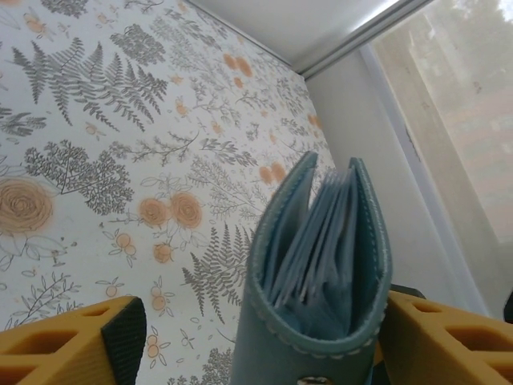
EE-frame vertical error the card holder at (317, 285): Up 20 mm
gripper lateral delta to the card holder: Right 14 mm
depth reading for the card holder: 75 mm
